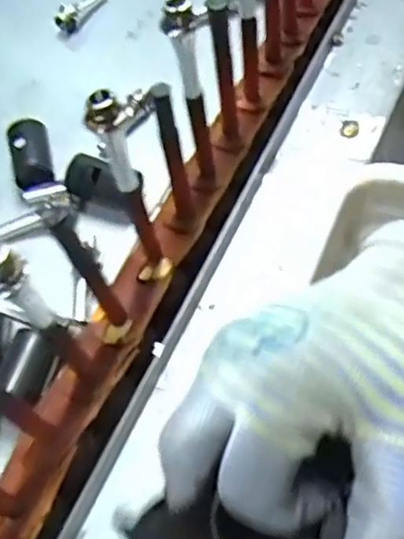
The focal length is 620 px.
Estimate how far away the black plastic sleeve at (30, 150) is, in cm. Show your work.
Edges: (24, 118), (36, 187)
Real span ~ 7.1 cm
Span in the image = sqrt((36 - 24)**2 + (187 - 118)**2) = 70 px
Distance = focal length * real span / span in the image = 620 * 7.1 / 70 = 62.9 cm
